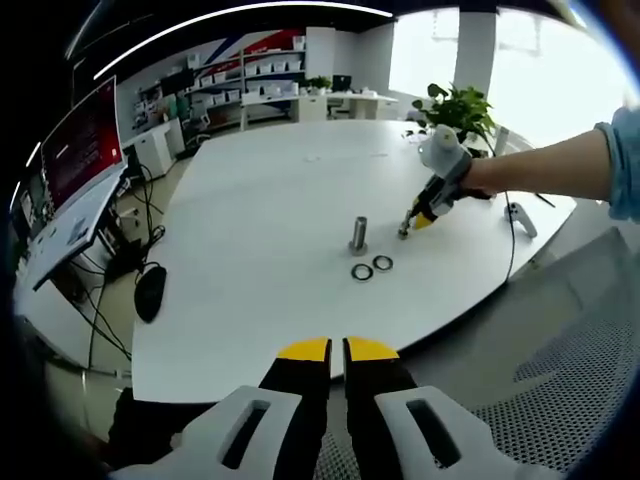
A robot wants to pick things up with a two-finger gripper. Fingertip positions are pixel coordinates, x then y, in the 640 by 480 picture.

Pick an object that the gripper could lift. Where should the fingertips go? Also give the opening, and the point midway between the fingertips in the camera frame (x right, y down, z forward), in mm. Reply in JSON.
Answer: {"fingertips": [[343, 232], [374, 236]], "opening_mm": 51, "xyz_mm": [41, -14, 340]}

